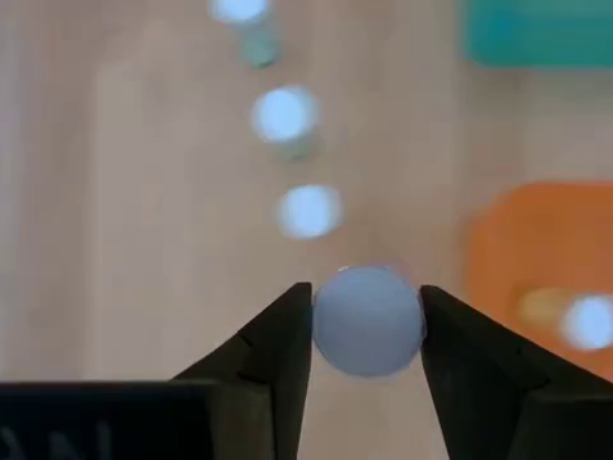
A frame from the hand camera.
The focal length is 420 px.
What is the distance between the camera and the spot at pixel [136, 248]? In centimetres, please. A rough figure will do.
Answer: 27 cm
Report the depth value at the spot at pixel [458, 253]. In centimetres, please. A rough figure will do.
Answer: 26 cm
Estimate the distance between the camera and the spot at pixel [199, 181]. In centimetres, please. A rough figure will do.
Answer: 27 cm
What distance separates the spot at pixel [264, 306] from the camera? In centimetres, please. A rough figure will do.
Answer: 27 cm
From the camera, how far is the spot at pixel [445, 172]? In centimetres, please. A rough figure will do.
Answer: 27 cm
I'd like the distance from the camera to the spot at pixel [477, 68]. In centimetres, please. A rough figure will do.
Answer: 27 cm
